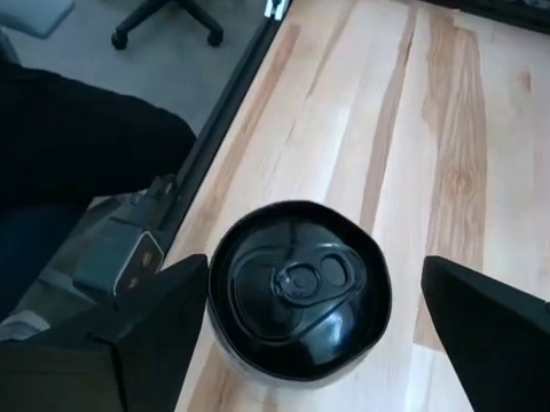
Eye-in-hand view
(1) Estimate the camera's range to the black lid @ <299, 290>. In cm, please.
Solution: The black lid @ <299, 290> sits about 10.9 cm away.
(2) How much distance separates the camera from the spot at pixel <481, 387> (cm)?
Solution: 7.9 cm or so.
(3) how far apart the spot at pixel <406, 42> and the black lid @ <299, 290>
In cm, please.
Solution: About 38.6 cm, straight-line.
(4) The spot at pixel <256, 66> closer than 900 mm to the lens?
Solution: Yes
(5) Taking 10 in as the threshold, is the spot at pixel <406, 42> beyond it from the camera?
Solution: Yes
